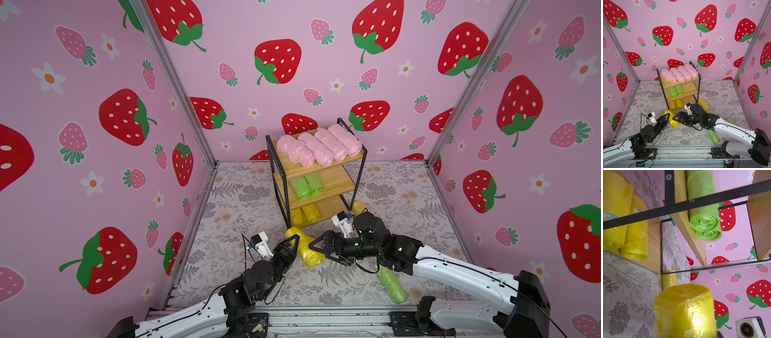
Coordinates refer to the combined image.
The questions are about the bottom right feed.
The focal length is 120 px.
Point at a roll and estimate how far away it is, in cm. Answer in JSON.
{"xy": [686, 322], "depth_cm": 6.7}
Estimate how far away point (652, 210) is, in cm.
13.1
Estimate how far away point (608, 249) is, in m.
0.21
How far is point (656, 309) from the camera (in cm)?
7.4
